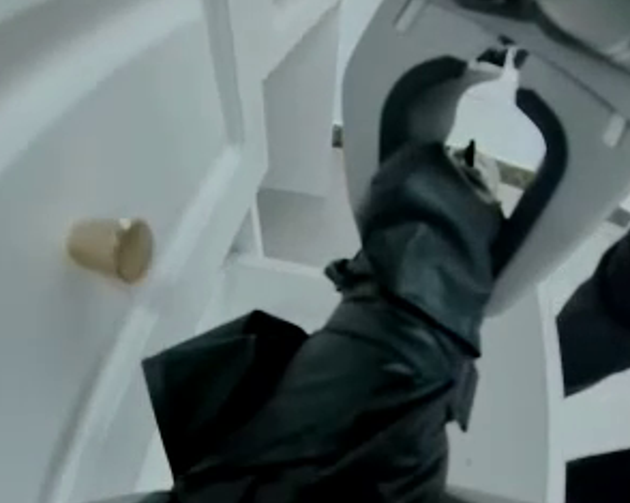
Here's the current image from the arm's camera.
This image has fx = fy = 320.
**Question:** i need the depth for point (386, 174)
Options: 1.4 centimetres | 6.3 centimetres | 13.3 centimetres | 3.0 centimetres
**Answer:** 13.3 centimetres

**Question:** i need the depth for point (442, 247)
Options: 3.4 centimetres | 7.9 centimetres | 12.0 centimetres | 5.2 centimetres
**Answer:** 12.0 centimetres

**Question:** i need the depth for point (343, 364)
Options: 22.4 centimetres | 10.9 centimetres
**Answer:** 10.9 centimetres

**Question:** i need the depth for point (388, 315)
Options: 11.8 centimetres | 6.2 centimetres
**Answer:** 11.8 centimetres

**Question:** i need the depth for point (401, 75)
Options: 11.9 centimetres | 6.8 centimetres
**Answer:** 11.9 centimetres

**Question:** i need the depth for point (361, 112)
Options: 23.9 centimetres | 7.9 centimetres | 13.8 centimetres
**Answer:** 13.8 centimetres

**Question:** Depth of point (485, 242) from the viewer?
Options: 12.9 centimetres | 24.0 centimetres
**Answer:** 12.9 centimetres

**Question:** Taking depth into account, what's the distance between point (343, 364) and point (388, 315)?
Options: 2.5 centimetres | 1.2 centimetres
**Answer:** 2.5 centimetres

